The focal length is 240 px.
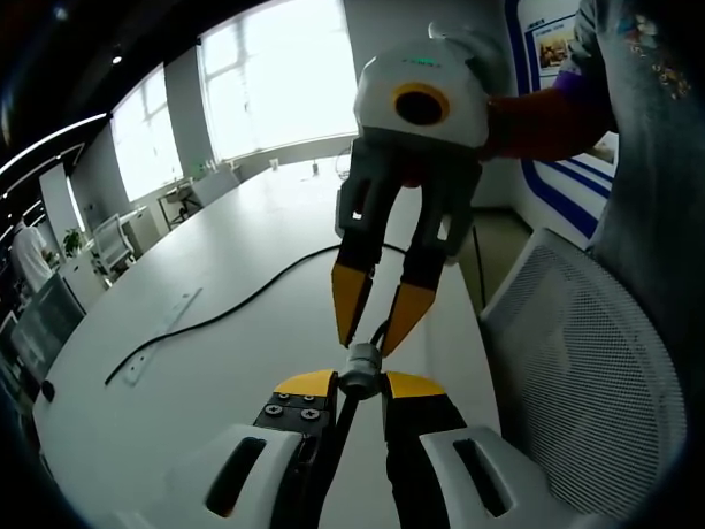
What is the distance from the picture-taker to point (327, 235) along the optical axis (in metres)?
0.63

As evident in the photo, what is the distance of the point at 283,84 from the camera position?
1.94 m

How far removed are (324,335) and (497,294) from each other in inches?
10.26

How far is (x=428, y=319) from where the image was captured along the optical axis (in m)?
0.35

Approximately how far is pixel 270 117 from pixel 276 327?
256.4 cm

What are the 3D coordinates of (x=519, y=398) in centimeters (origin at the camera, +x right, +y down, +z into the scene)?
(19.7, 16.1, 20.8)

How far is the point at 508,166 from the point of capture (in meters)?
1.98

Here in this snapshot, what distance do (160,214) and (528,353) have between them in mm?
4124

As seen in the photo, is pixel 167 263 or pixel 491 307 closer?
pixel 491 307

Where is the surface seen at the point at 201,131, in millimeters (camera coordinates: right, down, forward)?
(-1899, -1654, 2295)

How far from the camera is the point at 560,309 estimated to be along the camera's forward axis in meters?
0.19

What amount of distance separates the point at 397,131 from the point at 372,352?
119 mm

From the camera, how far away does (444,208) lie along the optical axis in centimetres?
13.6

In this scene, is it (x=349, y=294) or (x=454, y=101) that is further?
(x=349, y=294)

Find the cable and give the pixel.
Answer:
(382,329)

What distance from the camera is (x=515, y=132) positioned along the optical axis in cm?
16.7

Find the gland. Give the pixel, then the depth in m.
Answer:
(357,369), 0.104 m

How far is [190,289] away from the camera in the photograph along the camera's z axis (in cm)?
50.9

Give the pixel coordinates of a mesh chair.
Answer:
(574, 365)

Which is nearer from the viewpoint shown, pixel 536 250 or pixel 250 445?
pixel 250 445
